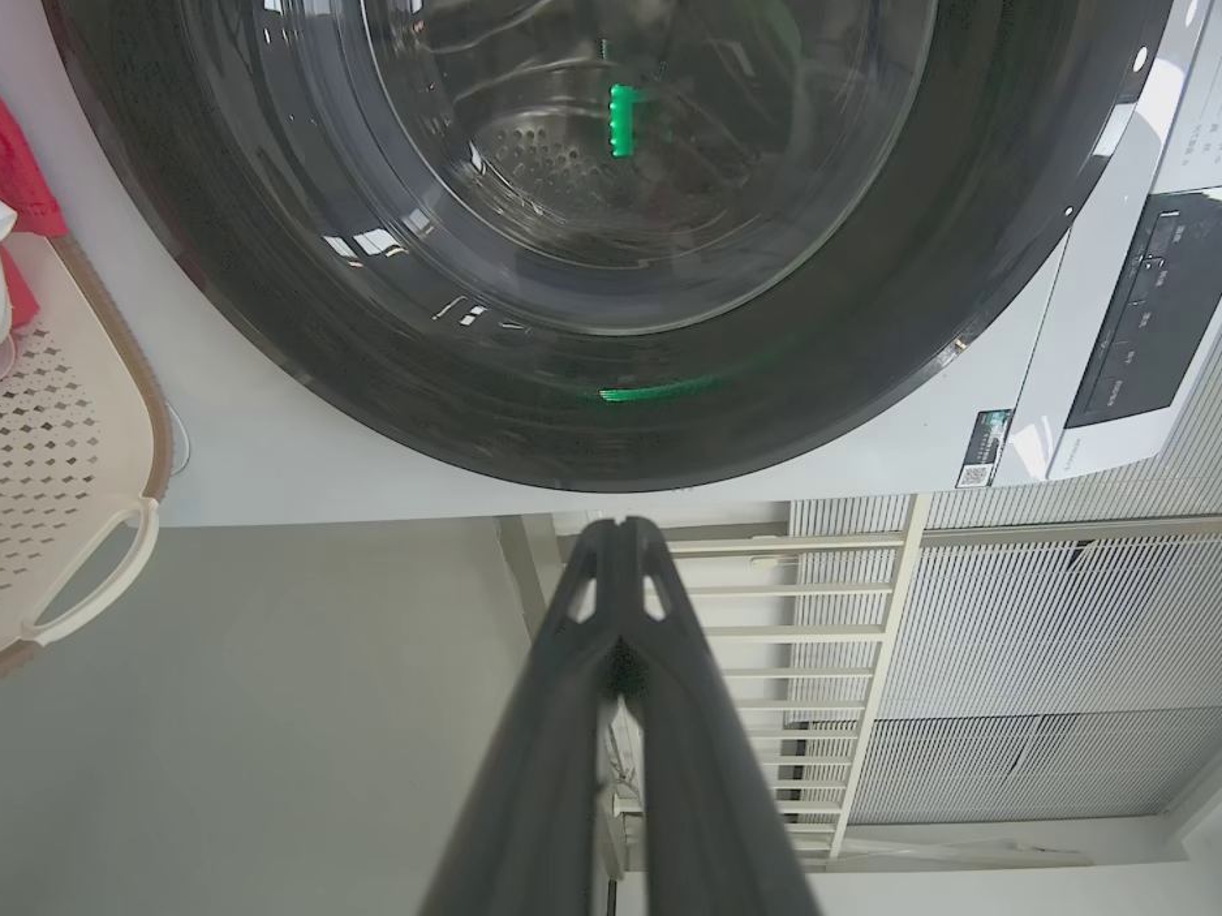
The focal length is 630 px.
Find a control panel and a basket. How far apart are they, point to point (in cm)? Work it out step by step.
Control panel: at (1165, 305), depth ≈ 46.3 cm
Basket: at (43, 499), depth ≈ 42.6 cm
Gap in the image plane ≈ 83.8 cm
Depth gap = 46.3 − 42.6 = 3.7 cm
Distance = √(gap in the image plane² + depth gap²) = √(83.8² + 3.7²) = 83.9 cm
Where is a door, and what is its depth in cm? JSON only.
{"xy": [629, 149], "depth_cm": 38.6}
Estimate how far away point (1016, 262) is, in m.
0.331
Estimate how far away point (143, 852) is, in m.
0.606
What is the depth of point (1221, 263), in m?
0.454
